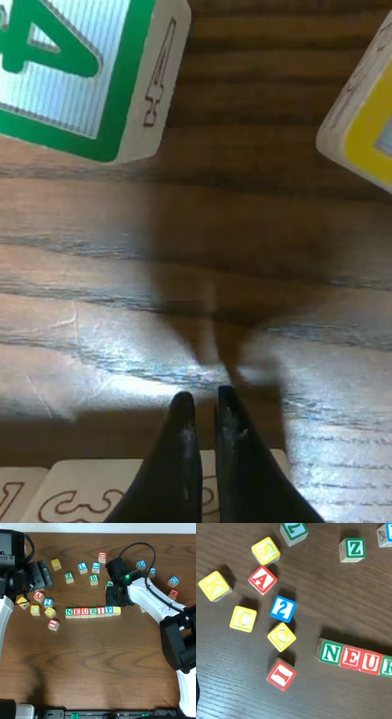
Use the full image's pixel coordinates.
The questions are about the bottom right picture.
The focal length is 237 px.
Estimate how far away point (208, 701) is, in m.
0.331
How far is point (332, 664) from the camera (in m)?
0.359
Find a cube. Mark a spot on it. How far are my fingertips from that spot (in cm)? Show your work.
Where the fingertips would meet: pixel (299, 683), depth ≈ 9.5 cm
Cube: pixel (261, 579), depth ≈ 32.0 cm
Ahead = object depth − fingertip depth = 32.0 − 9.5 = 22.5 cm
Right of the fingertips ≈ -5.3 cm
Down from the fingertips ≈ -6.2 cm
Total distance = √(ahead² + right² + down²) = √(22.5² + (-5.3)² + (-6.2)²) = 23.9 cm
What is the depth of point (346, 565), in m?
0.371
